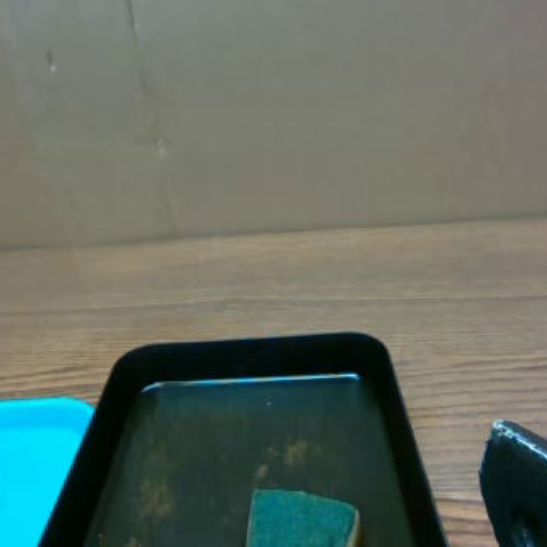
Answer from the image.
| sideways move to the dark green scouring sponge (meters; count left as positive) | -0.031 |
| tool tip to the dark green scouring sponge along axis (meters) | 0.102 |
| wrist image vertical delta from the gripper axis to the dark green scouring sponge (meters; use signs: + is up) | -0.147 |
| the black tray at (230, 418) horizontal offset from tool tip (meters; positive means left) | 0.002 |
| remaining stroke from fingertips to the black tray (meters) | 0.204 |
